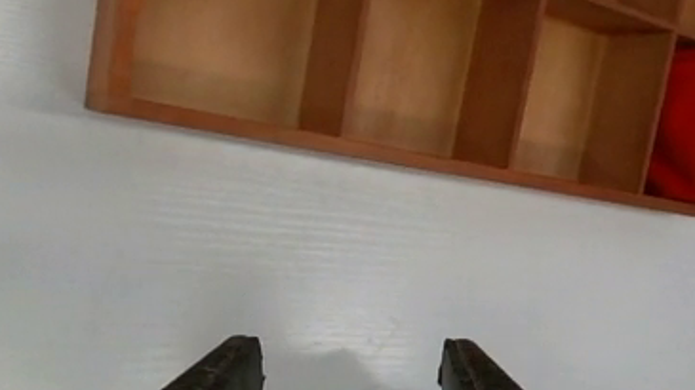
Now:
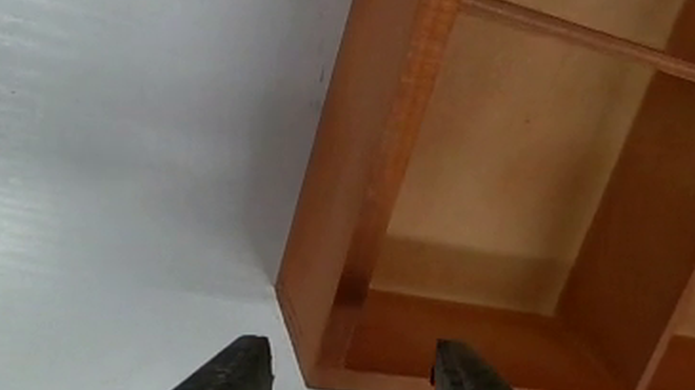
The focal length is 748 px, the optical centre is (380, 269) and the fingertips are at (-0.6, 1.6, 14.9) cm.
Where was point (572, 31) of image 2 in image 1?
out of view
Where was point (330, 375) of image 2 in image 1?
[118, 103]
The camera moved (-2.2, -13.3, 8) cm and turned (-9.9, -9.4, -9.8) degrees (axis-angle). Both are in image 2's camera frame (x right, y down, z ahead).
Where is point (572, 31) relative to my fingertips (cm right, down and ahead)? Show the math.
Same point in image 1: out of view, so can't triangulate
Depth ≈ 15.0 cm
Right of the camera = (x - centre x) · depth / focal length = (572 - 380) · 15.0 / 748 = 3.9 cm
Down from the camera = (y - centre y) · depth / focal length = (31 - 269) · 15.0 / 748 = -4.8 cm
From the fingertips = (right, down, depth) - fingertips = (3.9, -4.8, 15.0) - (-0.6, 1.6, 14.9) = (4.5, -6.4, 0.1) cm
Between the fingers? no
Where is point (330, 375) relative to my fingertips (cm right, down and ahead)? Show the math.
Same point in image 1: (118, 103)
Lens distortion: small
Corrected for the turn = (118, 103) rotated by (9.9, 9.4, 9.8) degrees = (281, -63)
Shift in y = -63 - 375 = -438 px
Pixels from centre = -63 - 269 = -332 px
Depth = (focal length · move down - pixels from centre · move ahead) / shift = (748 · (-13.3) - (-332) · 8) / (-438) = (-9948.4 - (-2656)) / (-438) = -7292.4 / (-438) = 16.6 cm
Right of the camera = (x - centre x) · depth / focal length = (330 - 380) · 16.6 / 748 = -1.1 cm
Down from the camera = (y - centre y) · depth / focal length = (375 - 269) · 16.6 / 748 = 2.4 cm
From the fingertips = (right, down, depth) - fingertips = (-1.1, 2.4, 16.6) - (-0.6, 1.6, 14.9) = (-0.5, 0.8, 1.7) cm
Between the fingers? maybe
